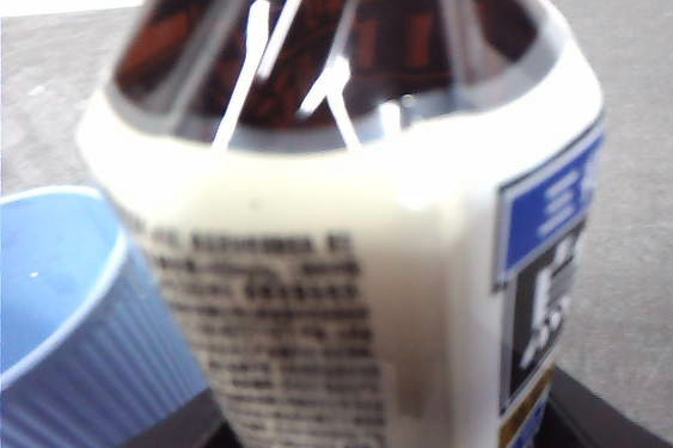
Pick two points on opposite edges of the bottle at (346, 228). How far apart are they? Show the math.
Real size: about 5.2 cm
Endpoints: (130, 228), (582, 228)
Size in the image = 582 - 130 = 452 px
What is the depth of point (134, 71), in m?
0.066
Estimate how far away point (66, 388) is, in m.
0.126
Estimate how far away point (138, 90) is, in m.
0.064
